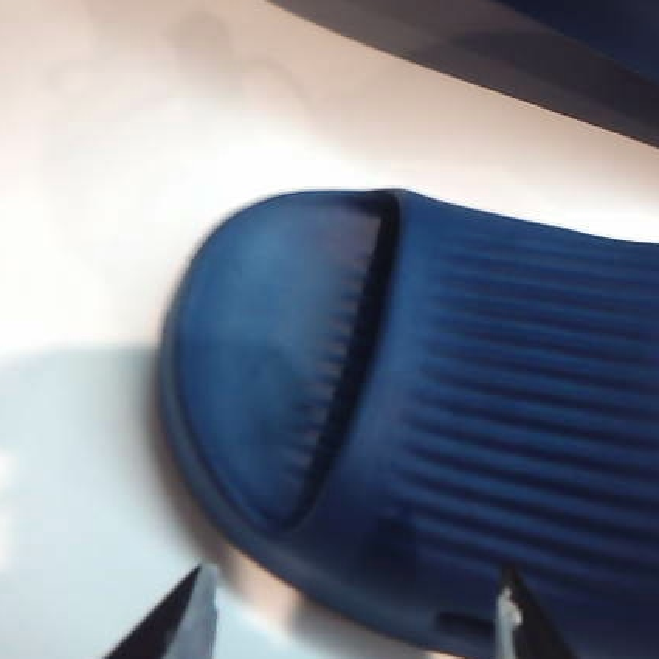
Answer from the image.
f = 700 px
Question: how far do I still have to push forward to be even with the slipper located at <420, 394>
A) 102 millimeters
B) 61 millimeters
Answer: B

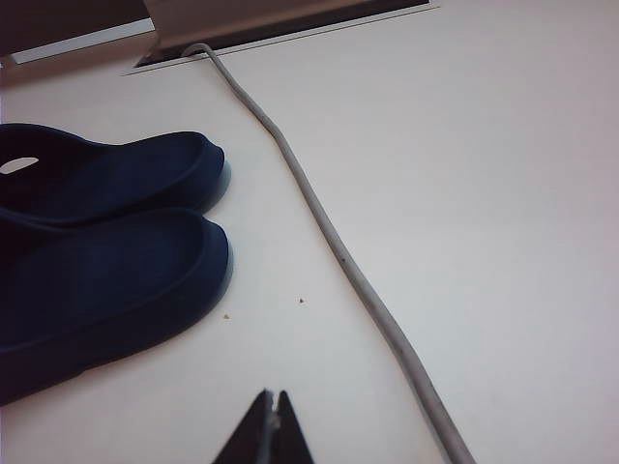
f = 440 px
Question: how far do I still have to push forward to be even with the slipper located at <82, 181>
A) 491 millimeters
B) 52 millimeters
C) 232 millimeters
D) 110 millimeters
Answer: C

